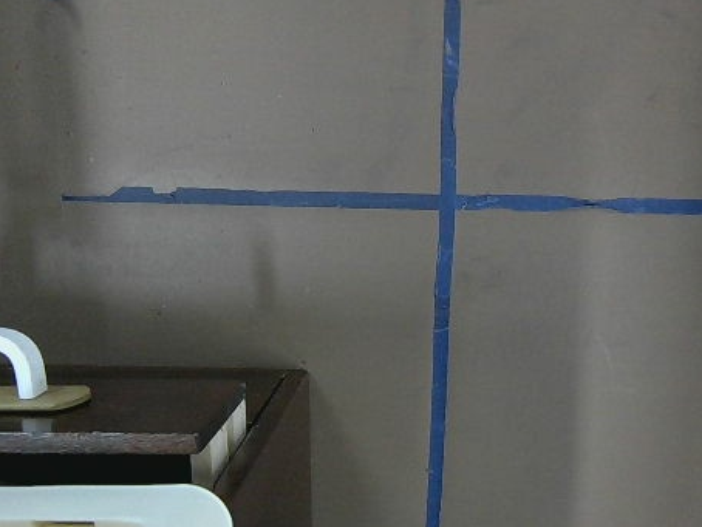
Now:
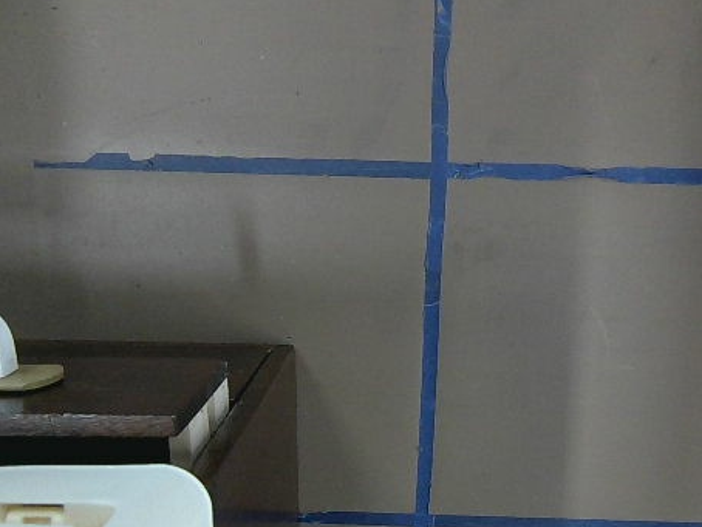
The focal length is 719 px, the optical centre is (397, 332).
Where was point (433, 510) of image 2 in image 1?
out of view
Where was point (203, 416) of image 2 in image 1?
[222, 437]
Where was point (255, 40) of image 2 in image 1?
[273, 81]
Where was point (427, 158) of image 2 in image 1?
[436, 190]
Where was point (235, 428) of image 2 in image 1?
[253, 450]
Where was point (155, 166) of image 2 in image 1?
[177, 199]
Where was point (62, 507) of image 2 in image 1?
[93, 524]
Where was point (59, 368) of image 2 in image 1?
[86, 389]
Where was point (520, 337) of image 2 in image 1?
[526, 362]
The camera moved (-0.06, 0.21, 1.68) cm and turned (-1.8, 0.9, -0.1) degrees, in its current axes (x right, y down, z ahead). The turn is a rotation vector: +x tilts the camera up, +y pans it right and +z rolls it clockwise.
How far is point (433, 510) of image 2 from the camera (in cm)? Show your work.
Match in image 1: out of view, so can't triangulate
Depth by eye ≈ 49.7 cm
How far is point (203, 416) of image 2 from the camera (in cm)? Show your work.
Match in image 1: (222, 437)
Lens distortion: small
Without the rotation = (222, 437) rotated by (1.8, -0.9, 0.1) degrees = (211, 414)
Disparity in x = 211 - 203 = 8 px, too small to triangulate
Depth by eye ≈ 30.4 cm
